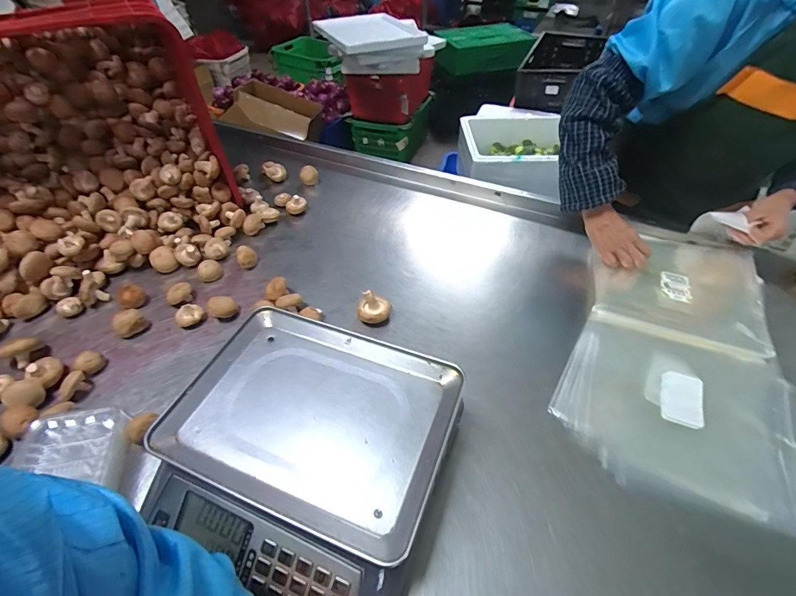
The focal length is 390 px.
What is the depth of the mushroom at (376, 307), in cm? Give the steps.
Opposite edges: (370, 290), (370, 325)
Real size ≈ 6.4 cm
Apparent size = 325 - 290 = 35 px
Depth = focal length · real size / apparent size = 390 · 6.4 / 35 = 71.3 cm
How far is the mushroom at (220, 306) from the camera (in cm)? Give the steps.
Opposite edges: (206, 308), (239, 308)
Real size ≈ 6.1 cm
Apparent size = 239 - 206 = 33 px
Depth = focal length · real size / apparent size = 390 · 6.1 / 33 = 72.1 cm
